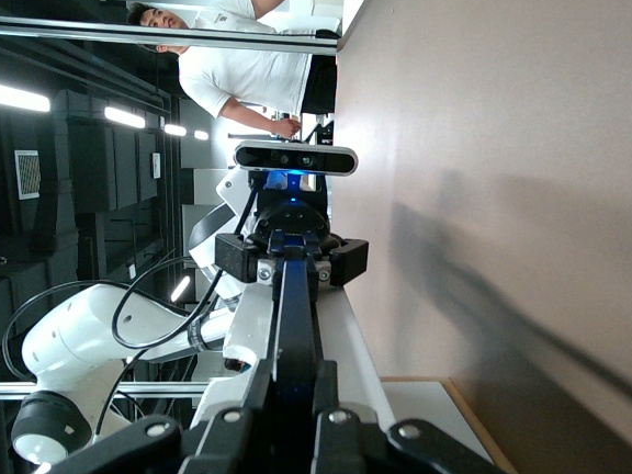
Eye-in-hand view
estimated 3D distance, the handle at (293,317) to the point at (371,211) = 612 mm
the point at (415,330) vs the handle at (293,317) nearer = the handle at (293,317)
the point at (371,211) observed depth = 771 mm
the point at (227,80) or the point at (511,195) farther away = the point at (227,80)
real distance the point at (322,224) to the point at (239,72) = 1797 mm
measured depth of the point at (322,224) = 344 mm
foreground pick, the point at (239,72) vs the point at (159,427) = the point at (159,427)
